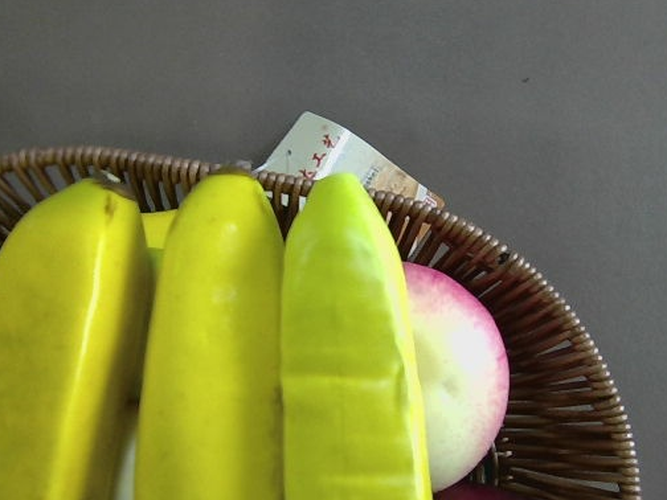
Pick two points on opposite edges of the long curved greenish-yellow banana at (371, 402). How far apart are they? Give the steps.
Actual span ≈ 3.3 cm
Opposite edges: (284, 411), (420, 397)
Span in pixels = sqrt((420 - 284)^2 + (411 - 397)^2) = 137 px
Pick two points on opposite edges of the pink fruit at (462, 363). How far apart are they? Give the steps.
Actual span ≈ 6.0 cm
Opposite edges: (451, 278), (475, 464)
Span in pixels = sqrt((475 - 451)^2 + (464 - 278)^2) = 188 px
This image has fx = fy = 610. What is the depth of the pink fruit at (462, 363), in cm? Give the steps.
Distance = focal length * actual span / span in pixels = 610 * 6.0 / 188 = 19.5 cm
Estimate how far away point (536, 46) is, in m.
0.264
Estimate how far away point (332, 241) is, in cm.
15.2
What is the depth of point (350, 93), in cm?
26.5
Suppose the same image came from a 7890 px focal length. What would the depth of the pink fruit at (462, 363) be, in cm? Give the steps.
Distance = focal length * actual span / span in pixels = 7890 * 6.0 / 188 = 251.8 cm
